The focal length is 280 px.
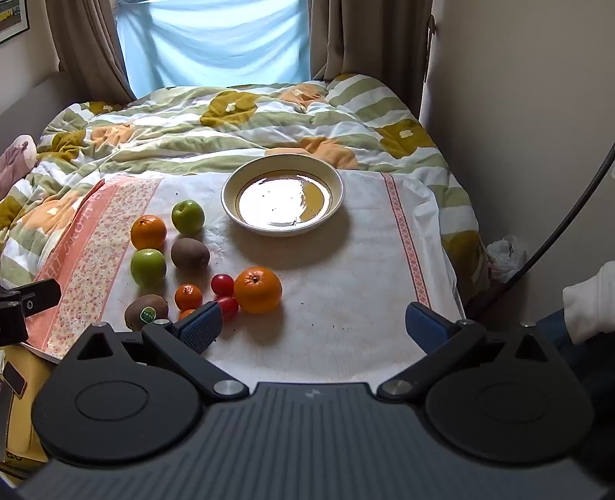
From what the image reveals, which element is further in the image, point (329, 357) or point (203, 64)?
point (203, 64)

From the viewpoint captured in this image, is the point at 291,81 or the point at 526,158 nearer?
the point at 526,158

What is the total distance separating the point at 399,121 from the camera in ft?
3.283

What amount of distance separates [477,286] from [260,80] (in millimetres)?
1502

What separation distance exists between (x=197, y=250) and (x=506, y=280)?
2.666ft

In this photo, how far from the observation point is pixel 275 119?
0.955 meters

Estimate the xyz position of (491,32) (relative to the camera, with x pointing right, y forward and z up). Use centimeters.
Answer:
(64.0, 66.2, 71.9)

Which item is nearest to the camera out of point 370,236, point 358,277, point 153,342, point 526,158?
point 153,342

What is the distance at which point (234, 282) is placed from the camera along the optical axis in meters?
0.356

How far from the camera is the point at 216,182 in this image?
1.706 ft

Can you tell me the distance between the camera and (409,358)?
303 mm

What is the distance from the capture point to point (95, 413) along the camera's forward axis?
0.122 ft

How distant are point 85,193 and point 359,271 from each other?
39.99 inches

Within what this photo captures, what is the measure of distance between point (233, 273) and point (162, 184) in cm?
28.4

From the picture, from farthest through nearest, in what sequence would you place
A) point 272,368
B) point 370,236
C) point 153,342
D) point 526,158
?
point 526,158
point 370,236
point 272,368
point 153,342

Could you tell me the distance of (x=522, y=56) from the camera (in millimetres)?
558

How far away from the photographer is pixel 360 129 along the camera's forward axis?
3.053 ft

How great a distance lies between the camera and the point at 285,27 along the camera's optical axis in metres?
1.259

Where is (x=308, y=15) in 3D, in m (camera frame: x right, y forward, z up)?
(-0.009, 1.092, 1.074)

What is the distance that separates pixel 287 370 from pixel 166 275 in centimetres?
22.1

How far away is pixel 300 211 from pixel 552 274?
2.273 feet

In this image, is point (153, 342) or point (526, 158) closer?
point (153, 342)

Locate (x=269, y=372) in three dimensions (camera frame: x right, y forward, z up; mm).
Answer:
(-46, 295, -152)
